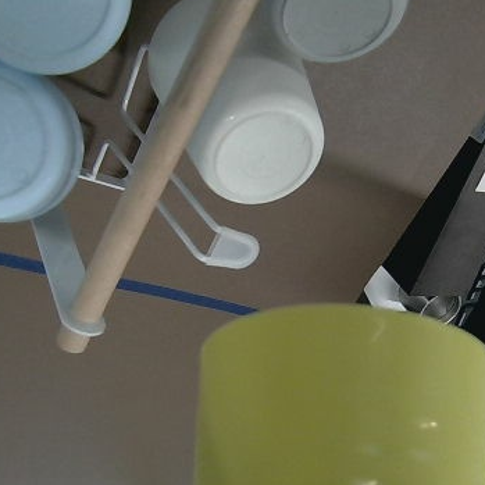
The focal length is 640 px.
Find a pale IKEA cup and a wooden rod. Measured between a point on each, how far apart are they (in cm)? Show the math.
Pale IKEA cup: pixel (343, 477), depth ≈ 11.0 cm
Wooden rod: pixel (204, 67), depth ≈ 22.3 cm
Offset in the image plane ≈ 11.8 cm
Depth offset = 22.3 − 11.0 = 11.3 cm
Straight-line distance = √(offset in the image plane² + depth offset²) = √(11.8² + 11.3²) = 16.3 cm
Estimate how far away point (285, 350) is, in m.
0.118
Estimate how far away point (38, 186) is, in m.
0.236
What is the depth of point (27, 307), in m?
0.468
